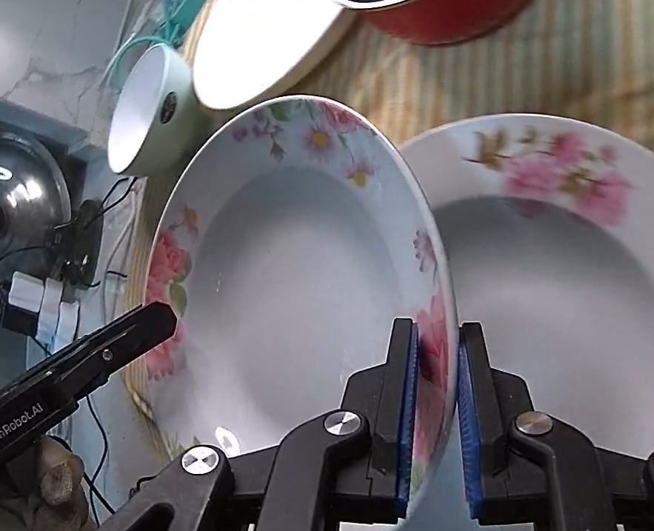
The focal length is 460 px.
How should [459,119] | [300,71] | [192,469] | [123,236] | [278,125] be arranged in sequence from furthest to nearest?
1. [123,236]
2. [300,71]
3. [459,119]
4. [278,125]
5. [192,469]

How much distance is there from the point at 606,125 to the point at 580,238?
0.168ft

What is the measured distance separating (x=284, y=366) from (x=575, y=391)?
0.383 ft

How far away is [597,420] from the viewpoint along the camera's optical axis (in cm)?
13.5

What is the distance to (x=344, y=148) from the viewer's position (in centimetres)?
15.1

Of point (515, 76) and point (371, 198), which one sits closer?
point (371, 198)

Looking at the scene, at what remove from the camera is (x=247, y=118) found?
0.603 feet

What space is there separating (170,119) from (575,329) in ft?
0.965

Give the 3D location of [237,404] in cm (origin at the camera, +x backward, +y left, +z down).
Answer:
(-20.7, 4.4, 6.5)

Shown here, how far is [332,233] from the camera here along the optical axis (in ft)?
0.570

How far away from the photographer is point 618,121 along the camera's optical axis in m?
0.145

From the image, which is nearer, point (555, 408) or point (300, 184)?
point (555, 408)

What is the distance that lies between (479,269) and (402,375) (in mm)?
94

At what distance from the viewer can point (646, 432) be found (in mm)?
117

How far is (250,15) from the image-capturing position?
33.4 cm

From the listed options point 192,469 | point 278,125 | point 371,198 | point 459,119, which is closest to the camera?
point 192,469

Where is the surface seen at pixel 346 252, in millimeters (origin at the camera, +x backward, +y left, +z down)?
(-169, -7, -5)

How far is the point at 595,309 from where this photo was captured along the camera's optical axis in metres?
0.143

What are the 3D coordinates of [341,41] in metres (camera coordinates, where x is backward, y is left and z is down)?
(-0.260, -0.004, -0.137)

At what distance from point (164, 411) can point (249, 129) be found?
0.140 meters

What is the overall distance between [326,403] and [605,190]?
5.09 inches

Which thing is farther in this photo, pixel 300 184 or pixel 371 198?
pixel 300 184

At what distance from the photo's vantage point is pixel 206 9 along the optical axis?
16.29 inches
